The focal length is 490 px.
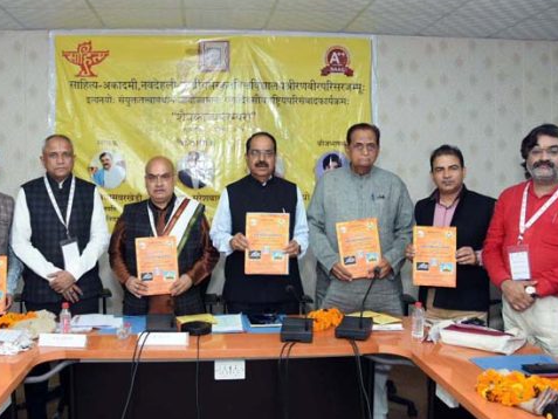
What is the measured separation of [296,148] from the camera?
14.0 ft

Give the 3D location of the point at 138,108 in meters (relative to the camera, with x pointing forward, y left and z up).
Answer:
(4.02, 1.18, 0.85)

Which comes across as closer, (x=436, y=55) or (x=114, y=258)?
(x=114, y=258)

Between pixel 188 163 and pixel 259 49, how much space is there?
113 centimetres

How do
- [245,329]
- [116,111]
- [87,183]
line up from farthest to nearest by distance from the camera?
[116,111], [87,183], [245,329]

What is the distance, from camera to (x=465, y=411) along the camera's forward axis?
246cm

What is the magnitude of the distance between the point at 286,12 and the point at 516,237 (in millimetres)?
2202

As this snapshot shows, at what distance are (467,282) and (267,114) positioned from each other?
2.04 meters

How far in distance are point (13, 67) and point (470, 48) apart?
3963mm

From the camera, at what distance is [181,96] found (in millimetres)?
4070

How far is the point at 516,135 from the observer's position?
4669 millimetres

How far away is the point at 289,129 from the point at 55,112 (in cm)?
198

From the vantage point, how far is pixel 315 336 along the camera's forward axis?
8.39ft

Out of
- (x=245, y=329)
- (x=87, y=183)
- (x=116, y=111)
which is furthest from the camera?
(x=116, y=111)

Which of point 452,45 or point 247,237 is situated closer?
point 247,237

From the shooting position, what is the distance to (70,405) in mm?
2430

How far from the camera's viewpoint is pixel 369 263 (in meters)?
2.90

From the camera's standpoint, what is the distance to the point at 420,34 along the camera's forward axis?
172 inches

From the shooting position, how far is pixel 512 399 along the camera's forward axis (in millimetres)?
1831

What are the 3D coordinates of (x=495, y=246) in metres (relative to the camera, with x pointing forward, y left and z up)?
(2.98, -1.23, -0.21)

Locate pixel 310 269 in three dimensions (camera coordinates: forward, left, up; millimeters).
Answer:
(4420, -267, -525)

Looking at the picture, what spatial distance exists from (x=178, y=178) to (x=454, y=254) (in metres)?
2.29

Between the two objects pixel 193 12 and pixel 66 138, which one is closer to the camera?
pixel 66 138
